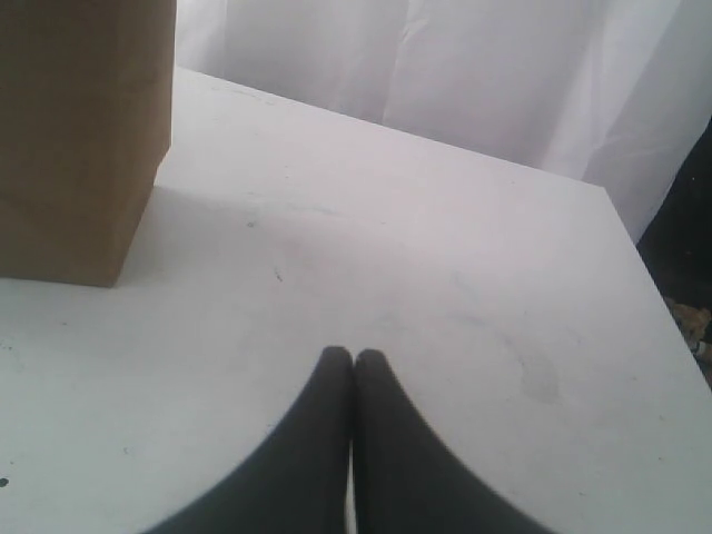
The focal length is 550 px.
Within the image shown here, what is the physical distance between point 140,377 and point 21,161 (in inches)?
5.34

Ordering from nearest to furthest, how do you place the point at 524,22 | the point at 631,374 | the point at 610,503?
1. the point at 610,503
2. the point at 631,374
3. the point at 524,22

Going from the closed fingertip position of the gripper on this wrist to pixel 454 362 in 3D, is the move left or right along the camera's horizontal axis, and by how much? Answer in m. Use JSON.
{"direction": "right", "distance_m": 0.070}

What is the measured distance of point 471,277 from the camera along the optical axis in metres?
0.475

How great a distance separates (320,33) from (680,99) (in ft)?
1.593

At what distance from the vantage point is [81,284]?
364mm

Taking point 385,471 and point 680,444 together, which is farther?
point 680,444

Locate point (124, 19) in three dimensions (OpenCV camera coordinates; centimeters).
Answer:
(-11.3, -11.0, 27.2)

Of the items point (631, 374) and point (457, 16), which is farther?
point (457, 16)

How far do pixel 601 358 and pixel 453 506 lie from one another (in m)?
0.402

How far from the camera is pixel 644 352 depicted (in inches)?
17.39

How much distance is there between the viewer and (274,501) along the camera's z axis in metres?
0.064

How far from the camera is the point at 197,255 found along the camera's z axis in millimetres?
418

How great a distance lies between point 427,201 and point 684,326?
1255mm

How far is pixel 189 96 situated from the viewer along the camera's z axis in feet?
2.188

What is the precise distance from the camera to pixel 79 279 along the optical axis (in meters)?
0.362

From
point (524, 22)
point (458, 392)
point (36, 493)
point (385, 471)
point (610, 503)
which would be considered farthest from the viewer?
point (524, 22)

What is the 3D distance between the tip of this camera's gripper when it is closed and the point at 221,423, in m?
0.208

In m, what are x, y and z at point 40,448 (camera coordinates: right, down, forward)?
(-0.153, 0.100, 0.269)

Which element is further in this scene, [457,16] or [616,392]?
[457,16]

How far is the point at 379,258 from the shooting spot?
0.468 m

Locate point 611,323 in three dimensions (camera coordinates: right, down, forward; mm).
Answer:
(216, 67, 464)

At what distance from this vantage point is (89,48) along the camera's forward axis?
0.273m

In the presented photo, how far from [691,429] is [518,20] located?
0.536 meters

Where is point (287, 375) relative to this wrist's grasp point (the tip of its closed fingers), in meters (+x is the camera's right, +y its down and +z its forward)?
(-0.041, 0.050, 0.220)

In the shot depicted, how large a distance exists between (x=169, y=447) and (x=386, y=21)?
2.036ft

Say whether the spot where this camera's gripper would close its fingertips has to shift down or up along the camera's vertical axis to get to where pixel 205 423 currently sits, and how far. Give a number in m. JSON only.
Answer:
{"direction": "down", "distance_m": 0.066}
